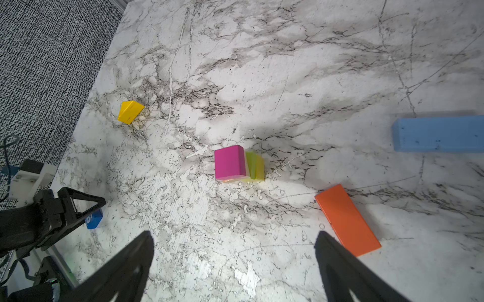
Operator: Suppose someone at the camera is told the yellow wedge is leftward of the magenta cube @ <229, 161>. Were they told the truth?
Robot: yes
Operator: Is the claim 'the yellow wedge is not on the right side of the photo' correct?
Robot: yes
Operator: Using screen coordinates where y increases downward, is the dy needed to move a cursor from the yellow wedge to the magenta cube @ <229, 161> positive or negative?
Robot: positive
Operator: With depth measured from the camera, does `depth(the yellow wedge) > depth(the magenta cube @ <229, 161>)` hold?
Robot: yes
